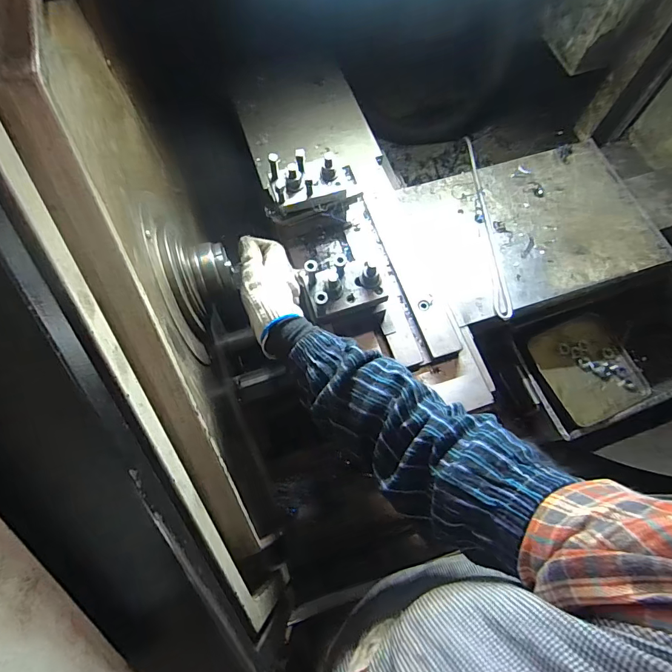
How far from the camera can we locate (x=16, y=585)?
0.618 feet

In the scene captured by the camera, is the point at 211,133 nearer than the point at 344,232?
No

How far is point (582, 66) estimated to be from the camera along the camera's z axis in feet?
2.83

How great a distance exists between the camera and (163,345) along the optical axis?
0.29 metres

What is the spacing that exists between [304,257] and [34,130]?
416 millimetres

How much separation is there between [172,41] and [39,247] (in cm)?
70.1

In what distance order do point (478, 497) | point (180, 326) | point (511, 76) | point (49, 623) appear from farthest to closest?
point (511, 76) > point (180, 326) > point (478, 497) > point (49, 623)

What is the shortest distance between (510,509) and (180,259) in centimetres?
42.6

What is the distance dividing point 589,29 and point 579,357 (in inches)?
24.35

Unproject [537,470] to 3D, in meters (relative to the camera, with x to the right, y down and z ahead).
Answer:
(0.143, 0.095, 0.291)

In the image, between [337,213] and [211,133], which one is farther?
[211,133]

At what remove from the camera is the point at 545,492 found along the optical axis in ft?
0.88

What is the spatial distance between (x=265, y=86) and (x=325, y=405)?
2.104 ft

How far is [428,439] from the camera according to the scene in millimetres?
346

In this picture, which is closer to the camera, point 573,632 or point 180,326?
point 573,632

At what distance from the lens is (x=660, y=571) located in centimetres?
18.6

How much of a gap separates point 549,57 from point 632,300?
557mm

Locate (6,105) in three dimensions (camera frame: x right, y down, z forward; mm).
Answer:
(-176, -123, 221)

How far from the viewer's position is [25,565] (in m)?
0.20

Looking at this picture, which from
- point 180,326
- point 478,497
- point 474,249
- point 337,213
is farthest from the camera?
point 474,249

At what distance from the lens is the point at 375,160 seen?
690 millimetres

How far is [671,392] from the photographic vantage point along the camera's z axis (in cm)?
74.6

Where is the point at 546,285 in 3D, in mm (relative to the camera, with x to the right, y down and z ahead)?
(357, -85, 703)
